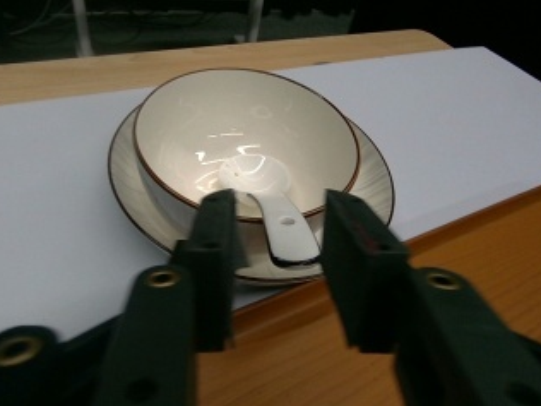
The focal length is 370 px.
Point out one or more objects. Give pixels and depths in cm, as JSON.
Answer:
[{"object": "tray", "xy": [531, 256], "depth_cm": 27.2}, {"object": "matching plate", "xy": [372, 182], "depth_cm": 25.7}, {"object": "white spoon", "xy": [283, 230], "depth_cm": 12.1}, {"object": "cream bowl", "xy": [243, 144], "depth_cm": 23.7}]

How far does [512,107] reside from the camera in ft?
1.418

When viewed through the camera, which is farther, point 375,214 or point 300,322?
point 300,322

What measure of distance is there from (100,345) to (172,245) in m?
0.122

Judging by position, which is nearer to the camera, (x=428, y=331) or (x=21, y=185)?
(x=428, y=331)

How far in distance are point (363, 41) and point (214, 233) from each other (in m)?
0.524

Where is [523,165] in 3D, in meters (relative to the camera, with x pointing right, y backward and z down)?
(0.230, -0.355, -0.034)

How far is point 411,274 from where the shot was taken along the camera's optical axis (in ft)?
0.239

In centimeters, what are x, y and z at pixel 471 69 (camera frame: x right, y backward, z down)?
(25.0, -48.2, -16.7)

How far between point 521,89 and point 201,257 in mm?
526

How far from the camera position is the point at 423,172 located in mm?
315

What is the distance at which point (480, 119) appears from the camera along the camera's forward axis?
39.7cm

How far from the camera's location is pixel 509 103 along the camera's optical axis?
17.12 inches

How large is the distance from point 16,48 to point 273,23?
1.240 m

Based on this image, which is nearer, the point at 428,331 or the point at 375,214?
the point at 428,331

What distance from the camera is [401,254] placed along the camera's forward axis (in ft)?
0.246

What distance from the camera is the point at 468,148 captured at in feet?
1.166

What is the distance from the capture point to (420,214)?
0.280 m
